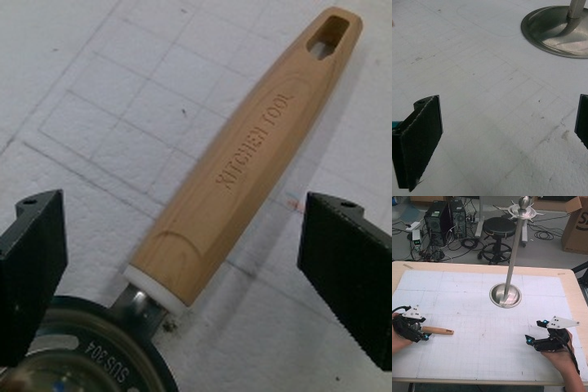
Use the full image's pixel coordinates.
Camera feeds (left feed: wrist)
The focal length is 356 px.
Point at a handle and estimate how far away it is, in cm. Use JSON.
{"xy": [244, 167], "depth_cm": 10.2}
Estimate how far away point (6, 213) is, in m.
0.121
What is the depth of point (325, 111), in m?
0.127
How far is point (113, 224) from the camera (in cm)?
11.8
